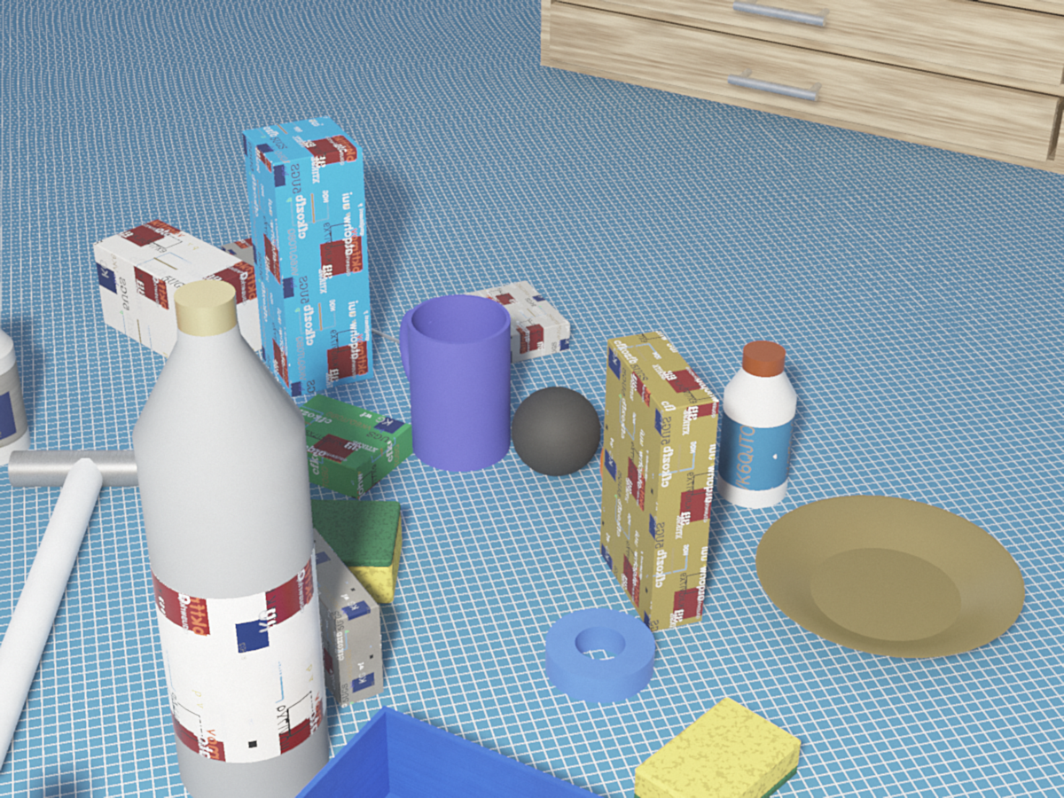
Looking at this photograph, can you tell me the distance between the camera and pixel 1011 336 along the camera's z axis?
1418mm

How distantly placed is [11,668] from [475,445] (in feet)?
1.23

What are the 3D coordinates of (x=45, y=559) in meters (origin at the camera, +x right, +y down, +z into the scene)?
(-0.323, 0.106, 1.098)

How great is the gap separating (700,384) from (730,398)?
16.0cm

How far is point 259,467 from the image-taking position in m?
0.82

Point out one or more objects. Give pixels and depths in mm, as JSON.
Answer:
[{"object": "bottle", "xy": [232, 559], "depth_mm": 845}, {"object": "hammer", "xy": [51, 559], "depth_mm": 1099}]

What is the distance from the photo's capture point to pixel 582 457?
120.3 centimetres

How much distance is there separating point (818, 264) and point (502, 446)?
437 millimetres

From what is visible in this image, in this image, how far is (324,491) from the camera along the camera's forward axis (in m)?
1.21

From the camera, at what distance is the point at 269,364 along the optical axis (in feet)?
4.46

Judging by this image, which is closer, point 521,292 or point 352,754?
point 352,754

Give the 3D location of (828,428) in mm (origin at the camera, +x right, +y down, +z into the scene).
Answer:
(232, 23, 1290)

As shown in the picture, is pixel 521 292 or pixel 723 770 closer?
pixel 723 770

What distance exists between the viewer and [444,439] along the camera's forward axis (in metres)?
1.22

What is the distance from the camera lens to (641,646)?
1037 mm

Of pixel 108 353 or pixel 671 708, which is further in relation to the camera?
pixel 108 353

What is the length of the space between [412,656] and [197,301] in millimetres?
339

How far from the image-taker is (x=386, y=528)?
1.11 metres
